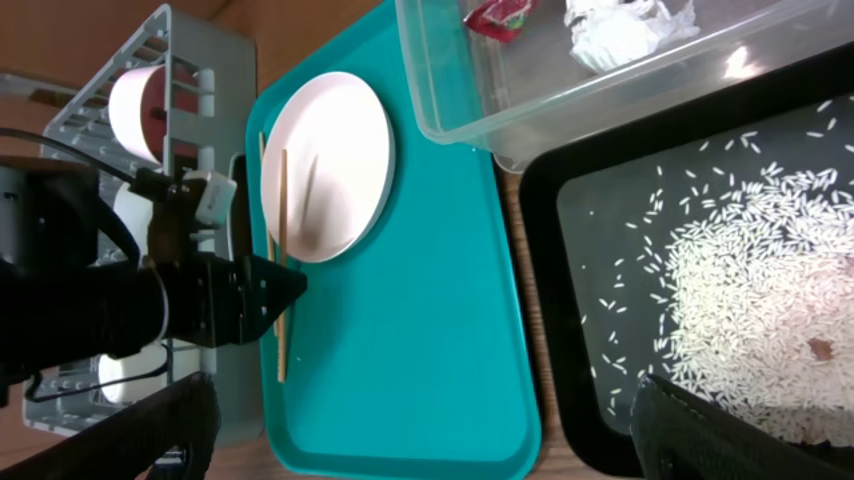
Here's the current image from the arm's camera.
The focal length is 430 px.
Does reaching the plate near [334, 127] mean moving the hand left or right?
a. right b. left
b.
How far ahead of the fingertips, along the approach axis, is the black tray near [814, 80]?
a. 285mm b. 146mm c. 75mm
b.
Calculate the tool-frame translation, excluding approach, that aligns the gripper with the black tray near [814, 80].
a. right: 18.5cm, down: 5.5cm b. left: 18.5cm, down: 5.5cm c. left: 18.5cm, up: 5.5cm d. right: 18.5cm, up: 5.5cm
d.
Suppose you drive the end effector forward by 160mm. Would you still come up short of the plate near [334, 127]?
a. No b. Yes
b.
